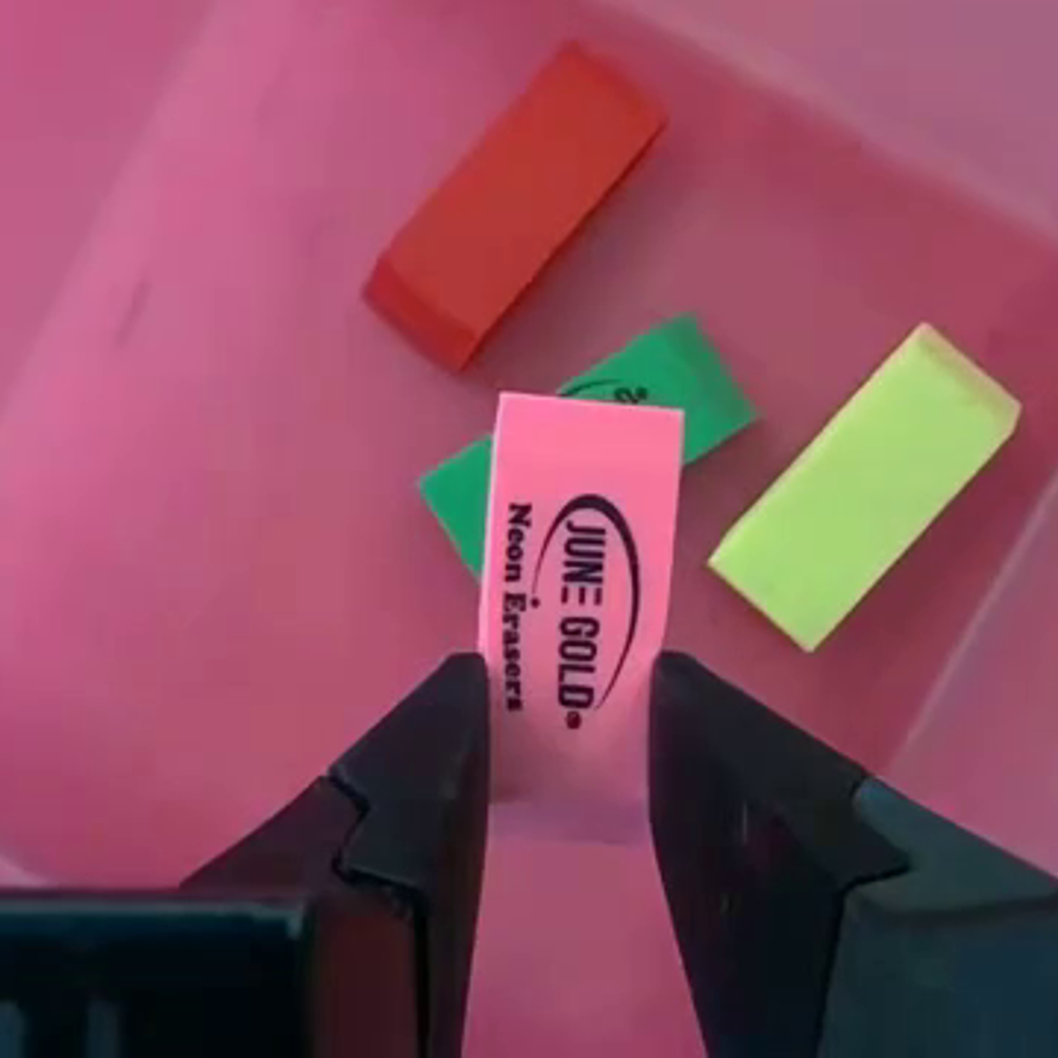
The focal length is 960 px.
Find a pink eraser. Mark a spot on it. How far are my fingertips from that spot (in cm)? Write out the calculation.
Where the fingertips would meet: pixel (579, 704), depth ~ 11.0 cm
Pink eraser: pixel (586, 456), depth ~ 10.4 cm
Ahead = object depth - fingertip depth = 10.4 - 11.0 = -0.6 cm
Right of the fingertips ~ 0.0 cm
Down from the fingertips ~ -2.8 cm
Distance = sqrt(ahead**2 + right**2 + down**2) = sqrt((-0.6)**2 + 0.0**2 + (-2.8)**2) = 2.9 cm
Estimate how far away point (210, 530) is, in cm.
15.3
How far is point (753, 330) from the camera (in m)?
0.148
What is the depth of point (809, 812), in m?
0.070
